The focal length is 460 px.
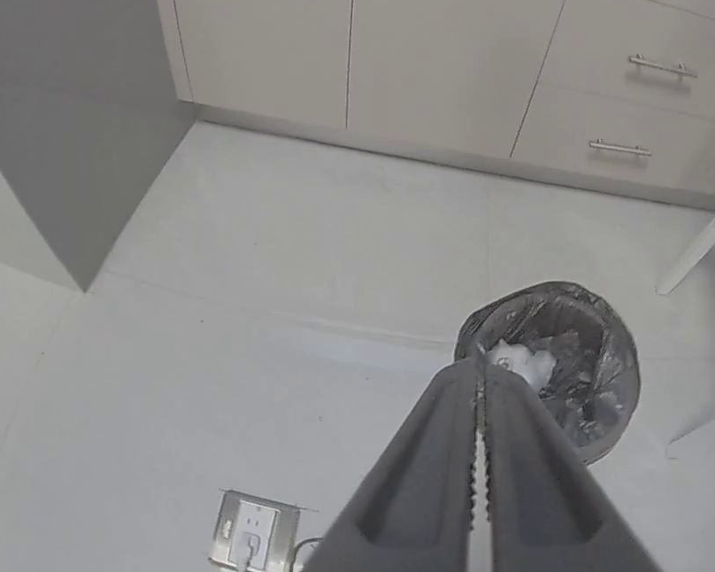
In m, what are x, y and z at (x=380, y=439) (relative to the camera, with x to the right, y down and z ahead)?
(0.031, 0.257, 0.789)

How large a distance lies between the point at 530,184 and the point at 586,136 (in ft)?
0.76

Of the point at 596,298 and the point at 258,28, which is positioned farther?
the point at 258,28

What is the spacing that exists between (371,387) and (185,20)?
0.79m

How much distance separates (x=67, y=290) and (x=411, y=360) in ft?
2.23

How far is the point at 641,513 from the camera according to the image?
69.5cm

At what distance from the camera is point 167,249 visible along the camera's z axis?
956 millimetres

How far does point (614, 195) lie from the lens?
1.06 meters

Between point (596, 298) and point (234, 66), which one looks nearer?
point (596, 298)

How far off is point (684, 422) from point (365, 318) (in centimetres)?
65.2

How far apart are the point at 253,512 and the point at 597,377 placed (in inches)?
21.43

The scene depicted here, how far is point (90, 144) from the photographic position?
0.78 meters

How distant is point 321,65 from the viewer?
0.85 meters

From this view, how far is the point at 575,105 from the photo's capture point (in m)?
0.79

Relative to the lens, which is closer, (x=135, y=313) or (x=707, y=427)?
(x=707, y=427)

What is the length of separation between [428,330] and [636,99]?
622mm

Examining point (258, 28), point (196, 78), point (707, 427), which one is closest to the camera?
point (707, 427)

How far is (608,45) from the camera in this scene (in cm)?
65.8

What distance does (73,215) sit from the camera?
0.80 m

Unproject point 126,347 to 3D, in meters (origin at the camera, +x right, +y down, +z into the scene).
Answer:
(-0.421, 0.128, 0.850)

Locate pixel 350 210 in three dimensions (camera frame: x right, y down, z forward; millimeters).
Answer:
(-17, -165, 1025)

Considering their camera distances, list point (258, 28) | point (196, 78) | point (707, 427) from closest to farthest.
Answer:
point (707, 427) → point (258, 28) → point (196, 78)

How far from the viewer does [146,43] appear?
0.83 meters
